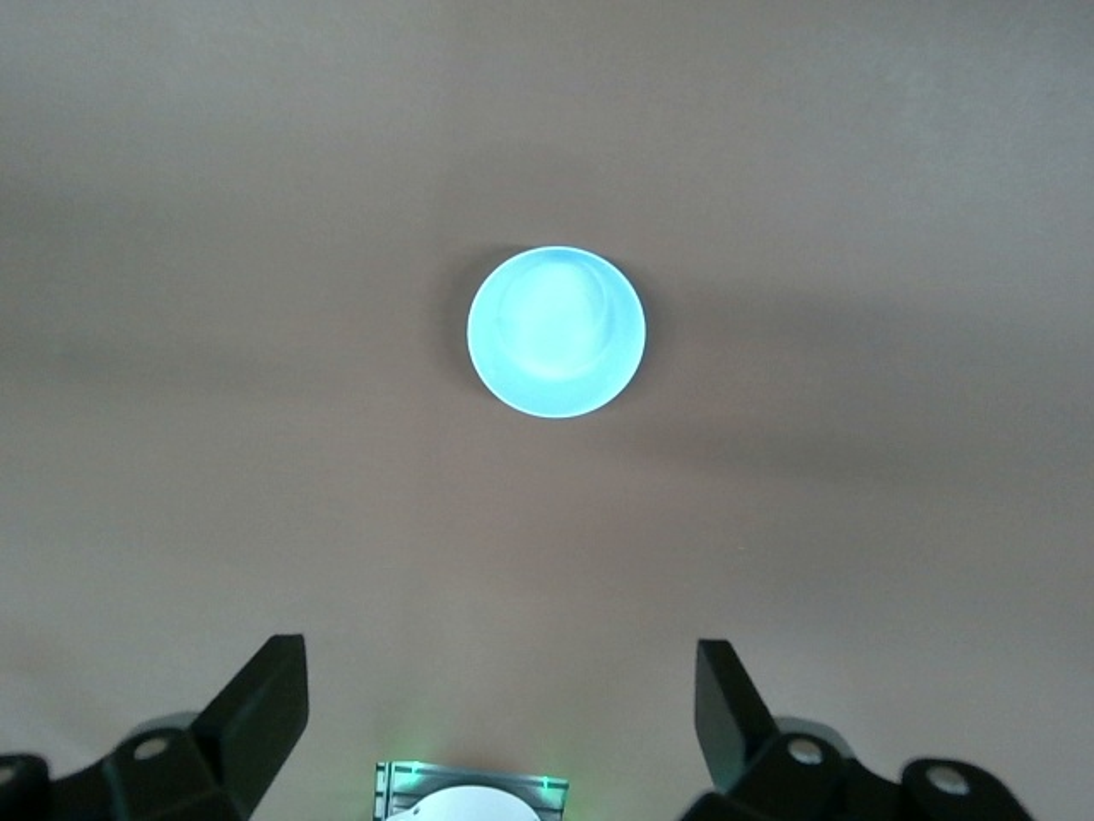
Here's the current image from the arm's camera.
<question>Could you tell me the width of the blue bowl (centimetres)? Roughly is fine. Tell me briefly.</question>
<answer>Somewhere near 12 cm.</answer>
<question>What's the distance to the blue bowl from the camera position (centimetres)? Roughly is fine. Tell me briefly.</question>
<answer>Maybe 49 cm.</answer>
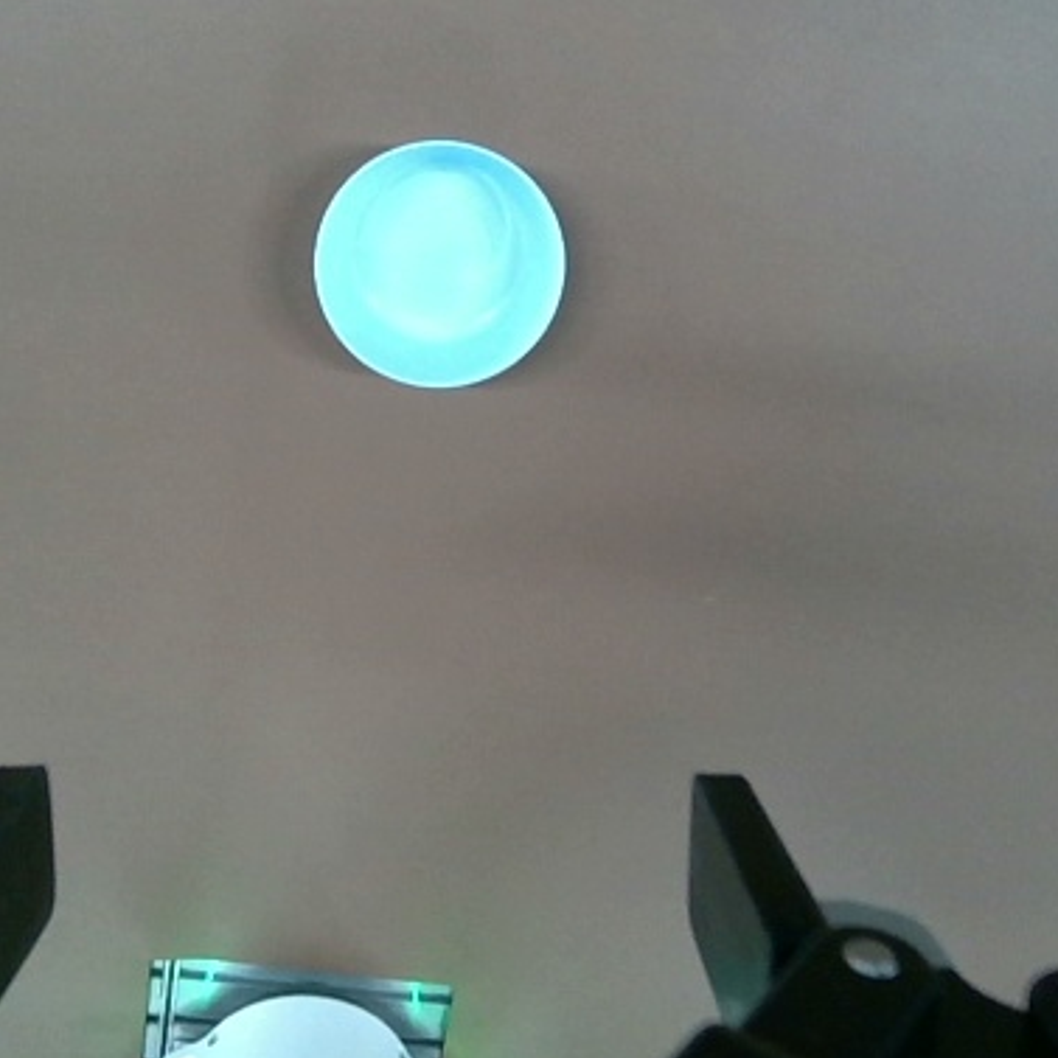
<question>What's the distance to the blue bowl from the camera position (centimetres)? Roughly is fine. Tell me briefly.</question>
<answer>Maybe 56 cm.</answer>
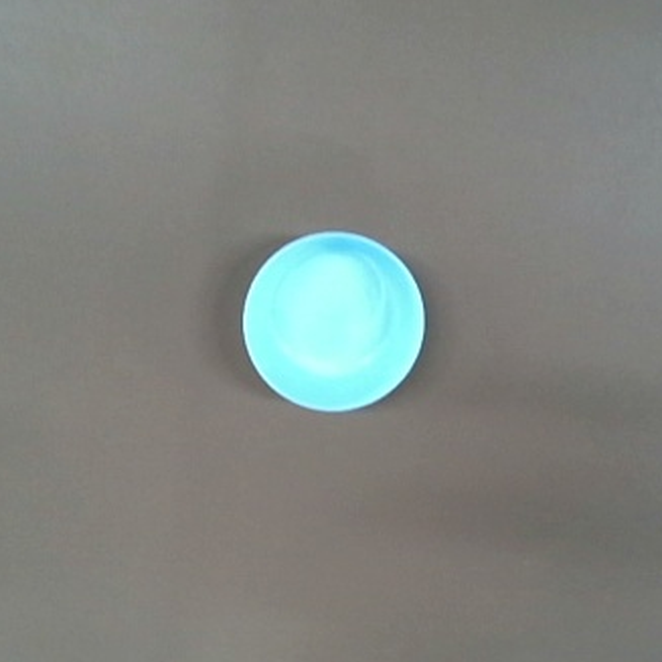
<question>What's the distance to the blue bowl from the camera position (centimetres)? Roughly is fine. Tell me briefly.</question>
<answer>Maybe 56 cm.</answer>
